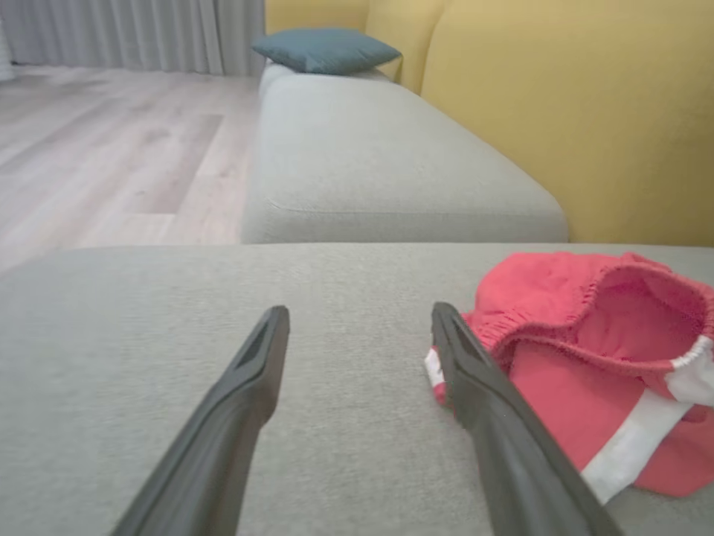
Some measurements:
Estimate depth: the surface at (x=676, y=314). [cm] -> 19.3
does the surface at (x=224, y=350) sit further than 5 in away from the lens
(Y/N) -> Y
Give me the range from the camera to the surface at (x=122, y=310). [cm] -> 28.1
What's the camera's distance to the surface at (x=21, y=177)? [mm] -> 1255
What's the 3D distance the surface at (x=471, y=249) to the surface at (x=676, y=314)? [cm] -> 22.9
